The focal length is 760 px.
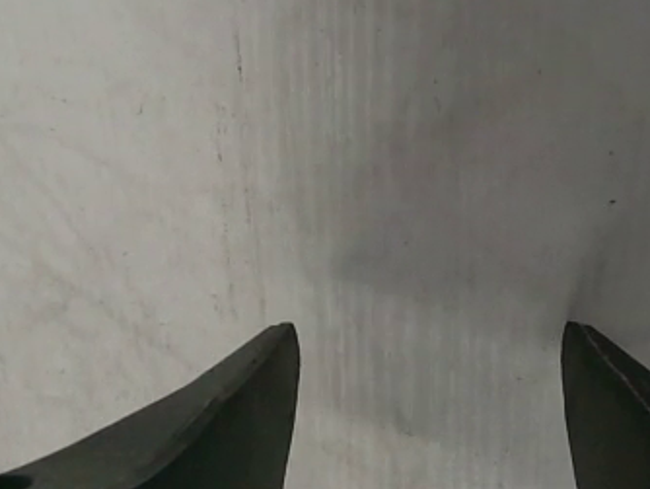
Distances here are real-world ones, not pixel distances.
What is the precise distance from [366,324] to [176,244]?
5.0 centimetres

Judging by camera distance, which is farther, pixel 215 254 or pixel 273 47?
pixel 215 254

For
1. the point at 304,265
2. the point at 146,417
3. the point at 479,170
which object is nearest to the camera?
the point at 146,417

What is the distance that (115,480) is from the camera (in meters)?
0.08

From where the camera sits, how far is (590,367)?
121 millimetres

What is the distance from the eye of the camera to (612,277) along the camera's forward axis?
13.8 cm

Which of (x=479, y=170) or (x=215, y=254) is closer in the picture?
(x=479, y=170)

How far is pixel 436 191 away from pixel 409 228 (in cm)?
1.0

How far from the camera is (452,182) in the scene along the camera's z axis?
0.15 metres

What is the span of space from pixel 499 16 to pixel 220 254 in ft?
0.27

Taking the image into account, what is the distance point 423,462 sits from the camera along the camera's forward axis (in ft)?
0.56

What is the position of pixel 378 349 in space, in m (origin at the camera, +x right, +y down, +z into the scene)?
(0.012, 0.023, 0.167)

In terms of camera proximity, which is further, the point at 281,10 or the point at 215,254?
the point at 215,254

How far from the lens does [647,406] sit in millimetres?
95

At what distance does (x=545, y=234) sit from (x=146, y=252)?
96 mm

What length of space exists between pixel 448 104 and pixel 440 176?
0.047 feet

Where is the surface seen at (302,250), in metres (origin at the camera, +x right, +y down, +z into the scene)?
(-0.005, 0.001, 0.167)

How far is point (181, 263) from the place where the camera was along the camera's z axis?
0.18m

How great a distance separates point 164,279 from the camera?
0.19m

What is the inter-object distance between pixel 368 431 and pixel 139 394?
0.220 feet

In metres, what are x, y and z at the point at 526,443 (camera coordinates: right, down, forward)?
(0.043, 0.043, 0.157)

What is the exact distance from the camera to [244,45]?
0.516ft

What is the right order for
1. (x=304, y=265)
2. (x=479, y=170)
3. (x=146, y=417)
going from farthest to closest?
1. (x=304, y=265)
2. (x=479, y=170)
3. (x=146, y=417)
